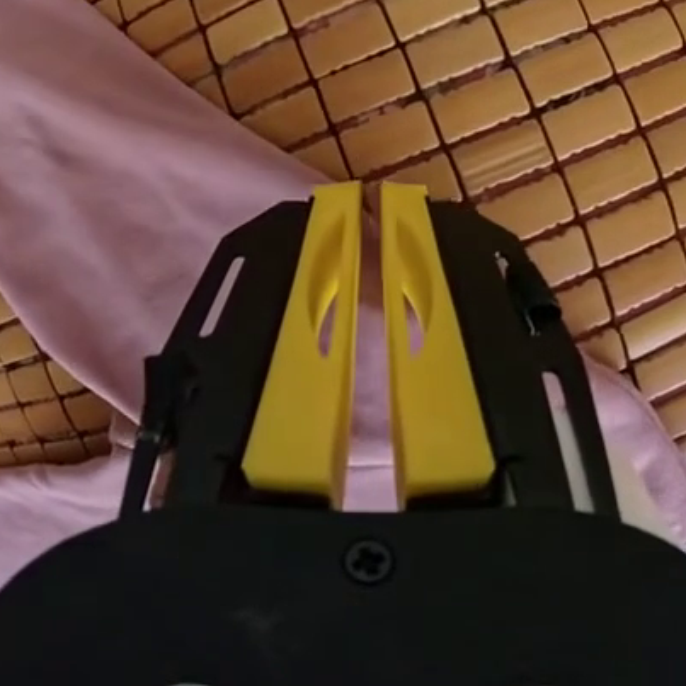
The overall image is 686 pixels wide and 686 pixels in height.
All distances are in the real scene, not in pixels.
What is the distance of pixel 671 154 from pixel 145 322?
9.32 inches

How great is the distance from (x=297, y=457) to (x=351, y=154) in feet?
0.46

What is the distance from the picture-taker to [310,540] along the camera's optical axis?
5.6 cm

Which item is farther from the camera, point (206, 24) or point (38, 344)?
point (38, 344)

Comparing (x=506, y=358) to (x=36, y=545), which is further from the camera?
(x=36, y=545)

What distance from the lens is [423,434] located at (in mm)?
72

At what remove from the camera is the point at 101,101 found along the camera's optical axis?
176mm

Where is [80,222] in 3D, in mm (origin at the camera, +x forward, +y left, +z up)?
(199, 123, 49)

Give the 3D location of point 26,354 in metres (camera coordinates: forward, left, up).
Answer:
(0.240, 0.176, -0.018)

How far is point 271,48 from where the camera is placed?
0.552ft

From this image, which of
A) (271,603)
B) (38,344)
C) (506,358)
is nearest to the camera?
(271,603)

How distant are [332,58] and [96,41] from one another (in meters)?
0.12

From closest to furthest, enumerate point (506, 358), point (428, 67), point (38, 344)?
point (506, 358) < point (428, 67) < point (38, 344)

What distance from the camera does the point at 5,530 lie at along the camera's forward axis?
0.950ft

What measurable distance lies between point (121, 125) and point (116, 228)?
46 millimetres

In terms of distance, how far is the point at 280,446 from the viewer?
71 millimetres

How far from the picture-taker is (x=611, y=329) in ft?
0.59

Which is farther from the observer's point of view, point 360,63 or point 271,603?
point 360,63

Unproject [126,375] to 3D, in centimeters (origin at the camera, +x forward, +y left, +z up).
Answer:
(21.6, 10.0, -2.0)

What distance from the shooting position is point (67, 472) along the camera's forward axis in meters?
0.25

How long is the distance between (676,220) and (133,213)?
9.11 inches

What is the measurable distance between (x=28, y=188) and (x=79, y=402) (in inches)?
4.51

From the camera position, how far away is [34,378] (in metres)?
0.24
